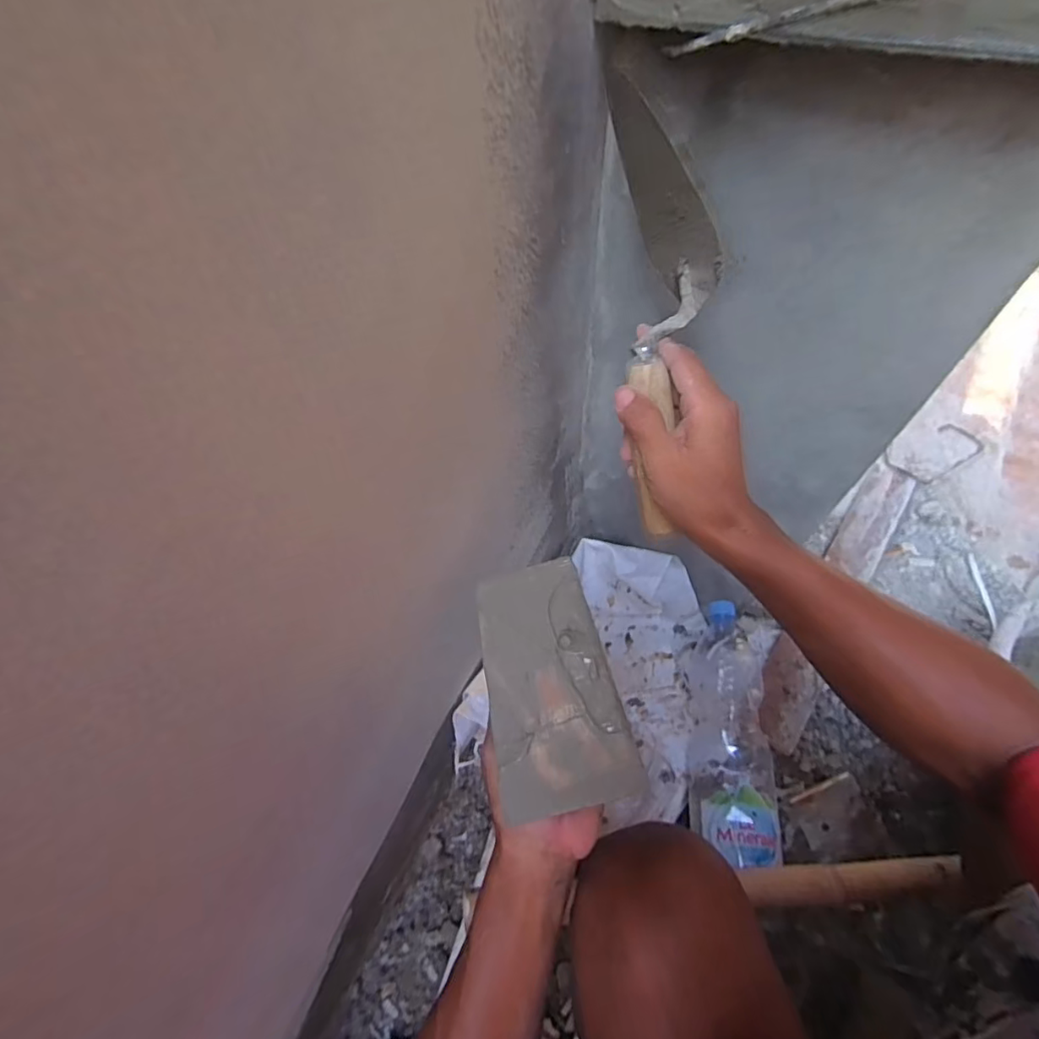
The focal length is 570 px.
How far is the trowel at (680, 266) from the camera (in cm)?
36.6
